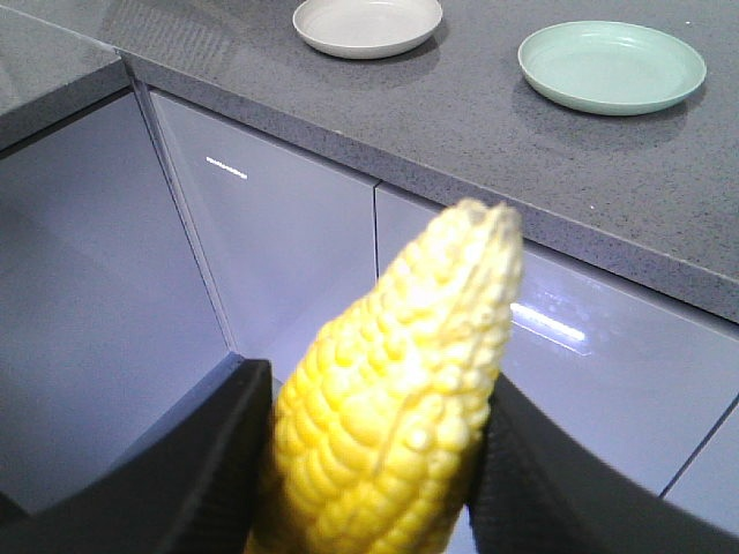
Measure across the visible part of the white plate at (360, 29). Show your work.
Actual size ≈ 18.6 cm
Endpoints: (296, 29), (434, 29)
Size in the image = 434 - 296 = 138 px
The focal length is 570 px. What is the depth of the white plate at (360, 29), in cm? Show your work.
Distance = focal length * actual size / size in the image = 570 * 18.6 / 138 = 76.8 cm
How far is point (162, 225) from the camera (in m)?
1.024
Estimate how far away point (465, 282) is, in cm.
8.9
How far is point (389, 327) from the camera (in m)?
0.089
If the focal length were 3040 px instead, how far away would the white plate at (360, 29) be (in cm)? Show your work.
Distance = focal length * actual size / size in the image = 3040 * 18.6 / 138 = 409.7 cm
